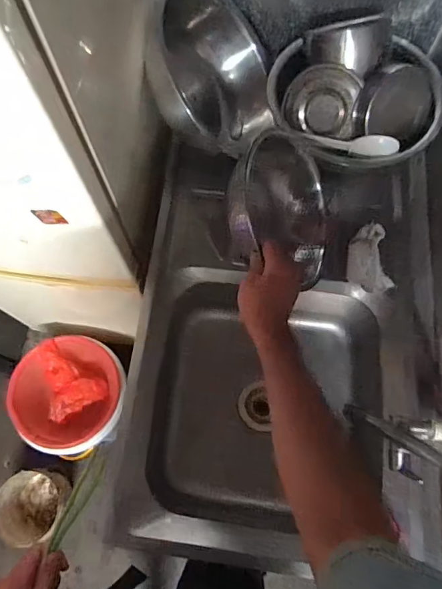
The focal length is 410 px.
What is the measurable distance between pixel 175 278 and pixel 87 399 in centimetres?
61.3

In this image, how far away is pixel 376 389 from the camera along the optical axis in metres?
0.784

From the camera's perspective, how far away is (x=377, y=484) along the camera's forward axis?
702 millimetres

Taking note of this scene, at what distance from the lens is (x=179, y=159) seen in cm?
86.7

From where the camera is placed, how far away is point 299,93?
2.660 feet

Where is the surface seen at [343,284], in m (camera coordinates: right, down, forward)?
(0.240, -0.019, 0.815)

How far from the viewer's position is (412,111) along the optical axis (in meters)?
0.801

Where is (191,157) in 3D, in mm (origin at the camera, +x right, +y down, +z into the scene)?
(-62, -288, 869)

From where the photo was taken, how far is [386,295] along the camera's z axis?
0.795 meters

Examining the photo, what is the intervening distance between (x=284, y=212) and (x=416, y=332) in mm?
340

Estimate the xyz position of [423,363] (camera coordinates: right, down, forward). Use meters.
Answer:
(0.366, 0.125, 0.752)

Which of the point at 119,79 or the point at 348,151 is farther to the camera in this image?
the point at 348,151

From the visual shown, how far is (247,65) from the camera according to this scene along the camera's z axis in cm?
86.8

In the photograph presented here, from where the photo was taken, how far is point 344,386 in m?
0.911

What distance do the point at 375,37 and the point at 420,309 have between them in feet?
1.685

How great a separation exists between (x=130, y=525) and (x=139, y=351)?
0.940 feet

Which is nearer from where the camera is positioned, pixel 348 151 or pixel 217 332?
pixel 348 151

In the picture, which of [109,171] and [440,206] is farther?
[440,206]

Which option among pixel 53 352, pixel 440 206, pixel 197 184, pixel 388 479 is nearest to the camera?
pixel 388 479

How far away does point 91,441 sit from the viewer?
3.899 feet

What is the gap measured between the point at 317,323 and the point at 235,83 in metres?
0.561

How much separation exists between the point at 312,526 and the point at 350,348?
1.754 feet

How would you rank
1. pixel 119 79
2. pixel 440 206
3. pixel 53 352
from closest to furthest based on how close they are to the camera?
1. pixel 119 79
2. pixel 440 206
3. pixel 53 352
